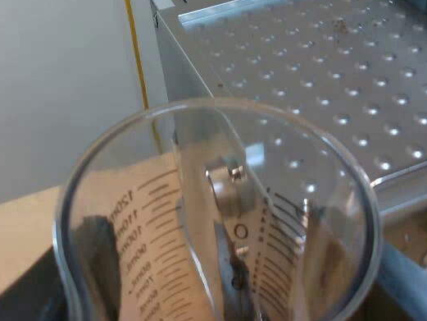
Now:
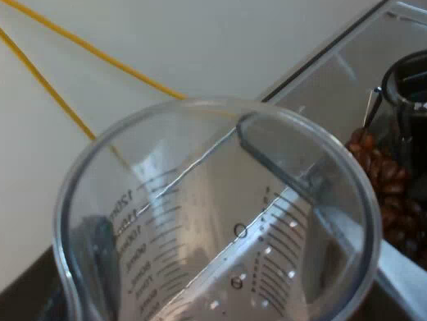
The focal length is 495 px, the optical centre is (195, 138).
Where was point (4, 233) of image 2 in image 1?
[20, 75]
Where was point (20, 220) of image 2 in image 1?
[38, 70]
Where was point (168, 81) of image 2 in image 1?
hidden
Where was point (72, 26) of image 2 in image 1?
out of view
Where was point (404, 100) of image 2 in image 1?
out of view
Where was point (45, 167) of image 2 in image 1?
[79, 34]
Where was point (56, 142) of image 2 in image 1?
[97, 17]
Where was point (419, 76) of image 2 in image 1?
out of view
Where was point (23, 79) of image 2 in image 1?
out of view
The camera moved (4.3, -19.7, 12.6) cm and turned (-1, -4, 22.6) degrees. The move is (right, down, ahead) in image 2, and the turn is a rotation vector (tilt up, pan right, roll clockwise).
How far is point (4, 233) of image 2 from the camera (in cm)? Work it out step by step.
Match in image 1: (20, 75)
Lens distortion: small
With the camera's turn undone = (20, 75) rotated by (1, 4, -22.6) degrees = (45, 132)
Disparity in y = 132 - 233 = -101 px
Pixels from centre = 132 - 138 = -6 px
Depth = (focal length * move down - pixels from centre * move ahead) / disparity = (495 * (-19.7) - (-6) * 12.6) / (-101) = (-9751.5 - (-75.6)) / (-101) = -9675.9 / (-101) = 95.8 cm
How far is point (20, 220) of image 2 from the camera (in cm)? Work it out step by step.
Match in image 1: (38, 70)
Lens distortion: small
With the camera's turn undone = (38, 70) rotated by (1, 4, -22.6) degrees = (59, 121)
Disparity in y = 121 - 220 = -99 px
Pixels from centre = 121 - 138 = -17 px
Depth = (focal length * move down - pixels from centre * move ahead) / disparity = (495 * (-19.7) - (-17) * 12.6) / (-99) = (-9751.5 - (-214.2)) / (-99) = -9537.3 / (-99) = 96.3 cm
